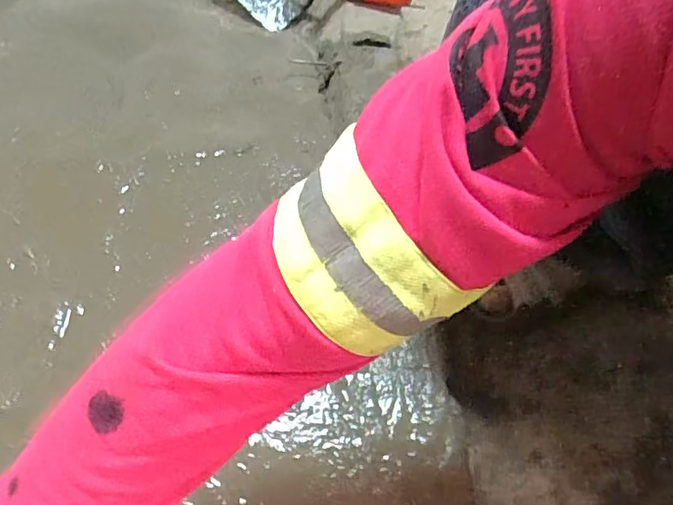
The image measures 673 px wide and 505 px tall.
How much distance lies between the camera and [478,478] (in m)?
0.512

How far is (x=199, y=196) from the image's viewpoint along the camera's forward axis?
0.575m

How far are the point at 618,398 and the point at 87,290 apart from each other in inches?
21.20

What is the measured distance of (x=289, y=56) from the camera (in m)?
0.763

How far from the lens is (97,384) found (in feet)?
0.765

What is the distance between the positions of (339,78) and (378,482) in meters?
0.497

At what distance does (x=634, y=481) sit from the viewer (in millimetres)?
515

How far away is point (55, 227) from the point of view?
0.539 metres

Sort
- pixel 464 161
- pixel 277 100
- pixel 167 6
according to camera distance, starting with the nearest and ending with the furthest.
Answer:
pixel 464 161 → pixel 277 100 → pixel 167 6

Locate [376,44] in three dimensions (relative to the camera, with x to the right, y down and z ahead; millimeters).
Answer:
(52, -286, 732)

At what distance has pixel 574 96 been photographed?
0.546 feet

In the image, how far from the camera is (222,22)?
32.35 inches

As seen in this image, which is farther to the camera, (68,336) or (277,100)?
(277,100)

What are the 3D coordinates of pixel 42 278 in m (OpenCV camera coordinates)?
(-0.303, 0.026, 0.507)

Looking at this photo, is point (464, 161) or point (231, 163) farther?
point (231, 163)

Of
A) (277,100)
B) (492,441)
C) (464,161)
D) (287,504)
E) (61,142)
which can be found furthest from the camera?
(277,100)

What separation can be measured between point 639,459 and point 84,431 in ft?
1.662

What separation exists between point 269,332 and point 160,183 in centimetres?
42.3

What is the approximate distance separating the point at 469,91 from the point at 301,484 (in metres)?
0.357

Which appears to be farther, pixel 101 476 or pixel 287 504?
pixel 287 504

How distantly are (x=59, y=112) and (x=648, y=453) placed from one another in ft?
2.439

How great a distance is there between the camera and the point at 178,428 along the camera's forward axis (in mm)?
224

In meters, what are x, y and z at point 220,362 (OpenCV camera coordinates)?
(-0.050, 0.047, 0.217)
